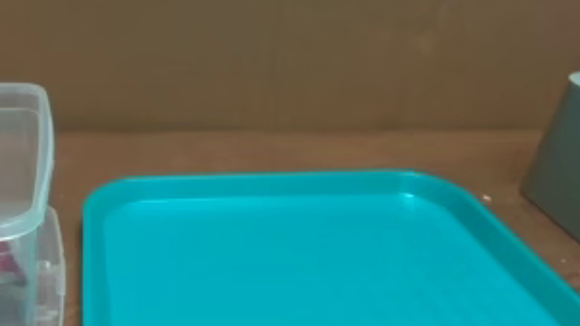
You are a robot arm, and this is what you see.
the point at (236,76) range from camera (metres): 0.618
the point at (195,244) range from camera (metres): 0.438
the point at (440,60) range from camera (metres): 0.672
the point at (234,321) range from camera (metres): 0.370
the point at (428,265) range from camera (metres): 0.456
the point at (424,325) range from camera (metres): 0.394
